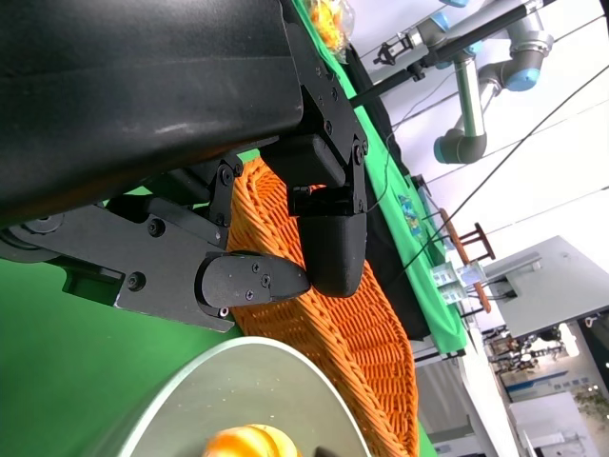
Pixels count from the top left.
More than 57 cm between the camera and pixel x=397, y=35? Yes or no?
yes
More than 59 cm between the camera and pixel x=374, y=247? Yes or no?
yes
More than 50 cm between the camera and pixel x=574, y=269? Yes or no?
yes
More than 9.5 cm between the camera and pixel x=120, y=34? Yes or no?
no
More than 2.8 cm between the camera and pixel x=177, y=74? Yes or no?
yes
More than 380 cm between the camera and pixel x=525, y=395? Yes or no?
yes
